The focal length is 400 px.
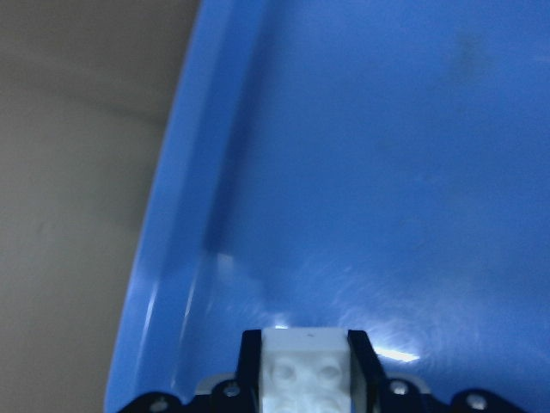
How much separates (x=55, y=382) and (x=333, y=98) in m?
0.22

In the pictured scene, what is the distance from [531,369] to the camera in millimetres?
224

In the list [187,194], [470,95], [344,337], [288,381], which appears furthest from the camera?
[470,95]

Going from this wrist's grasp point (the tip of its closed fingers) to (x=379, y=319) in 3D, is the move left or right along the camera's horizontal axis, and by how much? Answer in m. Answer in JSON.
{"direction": "right", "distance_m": 0.044}

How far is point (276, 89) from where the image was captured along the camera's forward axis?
21.4cm

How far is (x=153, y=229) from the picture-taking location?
0.610ft

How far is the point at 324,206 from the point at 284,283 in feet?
0.16

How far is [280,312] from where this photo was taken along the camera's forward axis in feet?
0.72

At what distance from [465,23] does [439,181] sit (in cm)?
8.5

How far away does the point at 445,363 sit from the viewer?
223 millimetres

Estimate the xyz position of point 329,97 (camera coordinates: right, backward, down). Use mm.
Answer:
(28, -214, -59)

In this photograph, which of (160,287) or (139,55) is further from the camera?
(139,55)

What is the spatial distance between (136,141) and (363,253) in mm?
139

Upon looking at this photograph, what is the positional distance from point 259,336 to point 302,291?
81mm

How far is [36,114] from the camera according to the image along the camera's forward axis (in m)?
0.22

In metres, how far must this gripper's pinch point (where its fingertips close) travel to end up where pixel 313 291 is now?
0.06

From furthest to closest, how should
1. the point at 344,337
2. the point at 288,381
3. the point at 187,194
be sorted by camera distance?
the point at 187,194 > the point at 344,337 > the point at 288,381

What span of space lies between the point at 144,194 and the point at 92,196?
29 mm

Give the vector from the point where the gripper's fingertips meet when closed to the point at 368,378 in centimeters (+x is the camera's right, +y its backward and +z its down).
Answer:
(1.4, 4.7, -0.9)

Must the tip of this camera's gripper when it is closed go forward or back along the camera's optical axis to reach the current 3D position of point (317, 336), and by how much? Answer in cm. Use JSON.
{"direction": "back", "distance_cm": 1.8}

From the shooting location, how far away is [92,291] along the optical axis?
0.728ft

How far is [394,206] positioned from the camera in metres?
0.22

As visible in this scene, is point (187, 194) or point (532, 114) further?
point (532, 114)

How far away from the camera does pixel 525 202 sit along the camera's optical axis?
0.22 m

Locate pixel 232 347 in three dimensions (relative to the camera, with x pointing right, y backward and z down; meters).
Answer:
(-0.025, -0.222, 0.077)

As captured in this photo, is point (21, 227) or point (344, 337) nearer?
point (344, 337)

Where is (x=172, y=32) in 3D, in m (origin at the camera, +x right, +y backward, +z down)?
(-0.056, -0.214, -0.094)
